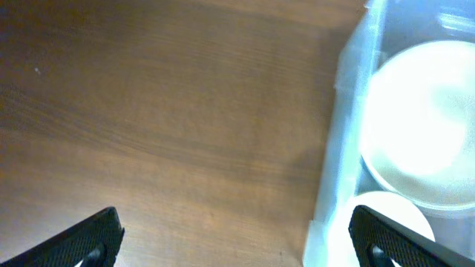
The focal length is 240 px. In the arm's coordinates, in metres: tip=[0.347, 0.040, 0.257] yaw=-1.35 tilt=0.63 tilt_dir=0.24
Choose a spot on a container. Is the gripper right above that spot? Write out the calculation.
Container: at (403, 23)
Where the gripper would land: (238, 188)
Offset right in the image ≈ 0.214 m
Offset up in the image ≈ 0.217 m
Image right, in the arm's axes = (cos(yaw), sin(yaw)) = (cos(-1.35), sin(-1.35)) = (0.219, -0.976)
Image up, in the arm's axes = (-sin(yaw), cos(yaw)) = (0.976, 0.219)
Move = offset right × image right + offset up × image up = 0.214 × (0.219, -0.976) + 0.217 × (0.976, 0.219) = (0.259, -0.161) m
Target = tip + move = (0.347, 0.040) + (0.259, -0.161) = (0.606, -0.121) m
Length of the move = √(0.259² + (-0.161)²) = 0.305 m
Lined up (within 0.02 m)? 0.305 ≥ 0.02, so no
